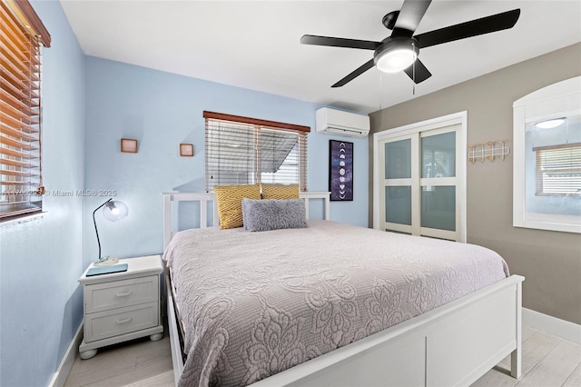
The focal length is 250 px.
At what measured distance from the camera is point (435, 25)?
1.88 meters

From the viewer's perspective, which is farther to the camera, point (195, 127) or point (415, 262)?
point (195, 127)

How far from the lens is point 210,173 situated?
2.86 metres

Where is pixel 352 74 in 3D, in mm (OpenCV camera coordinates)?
(503, -959, 2051)

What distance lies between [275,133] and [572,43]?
2822 millimetres

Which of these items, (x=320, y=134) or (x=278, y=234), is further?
(x=320, y=134)

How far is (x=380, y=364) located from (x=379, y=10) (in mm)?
2075

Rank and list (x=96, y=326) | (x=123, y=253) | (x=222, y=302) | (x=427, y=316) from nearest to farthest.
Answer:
(x=222, y=302)
(x=427, y=316)
(x=96, y=326)
(x=123, y=253)

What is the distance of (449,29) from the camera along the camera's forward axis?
149 cm

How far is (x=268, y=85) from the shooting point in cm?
296

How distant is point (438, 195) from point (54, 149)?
374 centimetres

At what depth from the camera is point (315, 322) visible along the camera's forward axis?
90cm

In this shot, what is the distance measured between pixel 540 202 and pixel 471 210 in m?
0.59

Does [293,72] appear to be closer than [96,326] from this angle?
No

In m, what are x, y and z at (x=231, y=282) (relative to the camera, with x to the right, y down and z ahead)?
(-0.24, 0.36, 1.03)

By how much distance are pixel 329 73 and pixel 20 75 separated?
2.33m

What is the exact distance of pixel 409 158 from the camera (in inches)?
139

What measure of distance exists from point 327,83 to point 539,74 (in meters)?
1.93

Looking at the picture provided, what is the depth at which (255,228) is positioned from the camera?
2283 millimetres

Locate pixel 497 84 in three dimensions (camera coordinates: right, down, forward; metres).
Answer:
(2.08, -1.10, 2.56)

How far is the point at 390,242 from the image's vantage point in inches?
70.9

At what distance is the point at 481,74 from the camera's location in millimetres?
2654

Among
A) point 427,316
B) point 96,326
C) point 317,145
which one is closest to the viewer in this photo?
point 427,316
